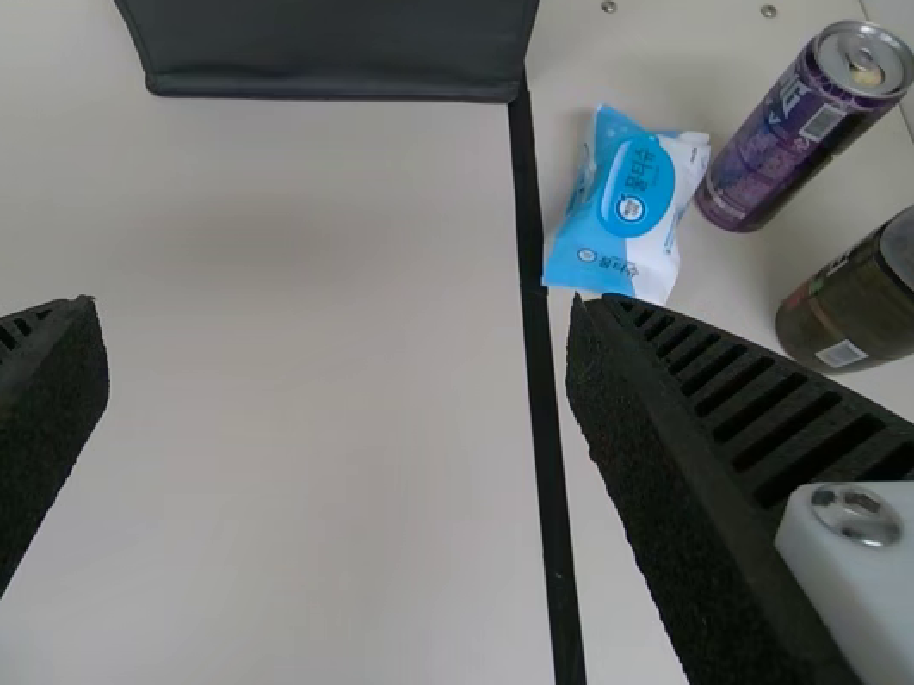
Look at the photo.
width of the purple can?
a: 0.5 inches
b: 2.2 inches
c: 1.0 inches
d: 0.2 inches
b: 2.2 inches
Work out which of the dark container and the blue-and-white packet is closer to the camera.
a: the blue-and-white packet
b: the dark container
b: the dark container
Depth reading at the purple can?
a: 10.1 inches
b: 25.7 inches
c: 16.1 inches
c: 16.1 inches
